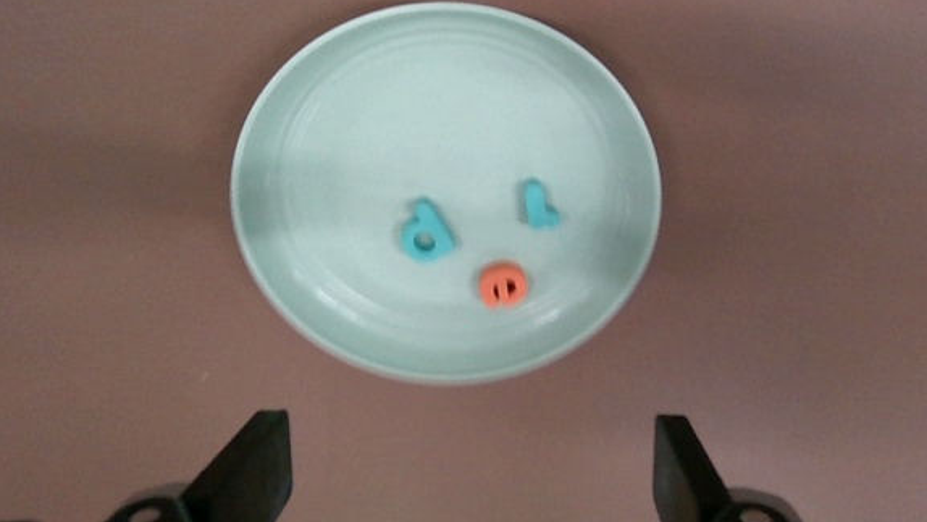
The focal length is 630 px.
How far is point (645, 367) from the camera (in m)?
0.376
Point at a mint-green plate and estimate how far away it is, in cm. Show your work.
Location: (444, 102)
Edges: (231, 193), (659, 193)
Size in pixels = 659 - 231 = 428 px
Physical size ~ 19.7 cm
Depth = focal length * physical size / size in pixels = 630 * 19.7 / 428 = 29.0 cm
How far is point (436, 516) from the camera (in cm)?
42.6
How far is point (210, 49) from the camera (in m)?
0.278
